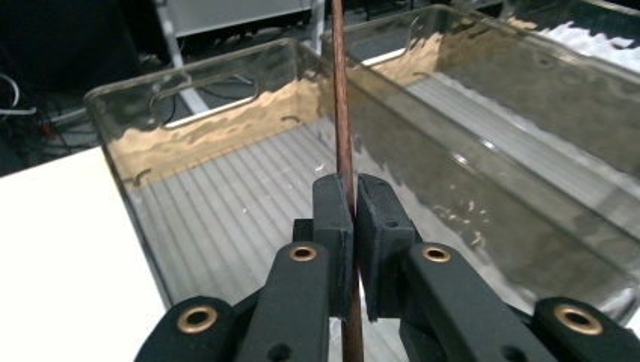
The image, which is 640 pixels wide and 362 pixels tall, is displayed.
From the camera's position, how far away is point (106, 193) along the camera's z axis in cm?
25.0

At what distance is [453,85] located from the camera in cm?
36.5

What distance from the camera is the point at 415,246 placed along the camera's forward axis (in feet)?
0.244

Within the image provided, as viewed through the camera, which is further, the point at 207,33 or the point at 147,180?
the point at 207,33

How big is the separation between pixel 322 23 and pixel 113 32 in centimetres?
98.5

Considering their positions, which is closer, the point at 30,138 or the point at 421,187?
the point at 421,187

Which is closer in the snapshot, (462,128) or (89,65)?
(462,128)

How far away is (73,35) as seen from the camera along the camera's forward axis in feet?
3.735

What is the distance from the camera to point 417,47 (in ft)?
1.161

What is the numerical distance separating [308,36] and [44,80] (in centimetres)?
128.5

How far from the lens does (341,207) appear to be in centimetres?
8.8

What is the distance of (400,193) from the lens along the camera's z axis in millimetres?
228

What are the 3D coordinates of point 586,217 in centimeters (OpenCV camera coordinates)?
(12.5, 1.7, 15.2)

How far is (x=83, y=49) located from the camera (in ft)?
3.829

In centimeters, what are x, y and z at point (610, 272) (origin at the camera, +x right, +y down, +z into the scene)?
(11.8, 3.7, 13.3)

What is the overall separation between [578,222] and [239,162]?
0.228m

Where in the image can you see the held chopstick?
(341, 113)

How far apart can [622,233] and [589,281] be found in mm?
27
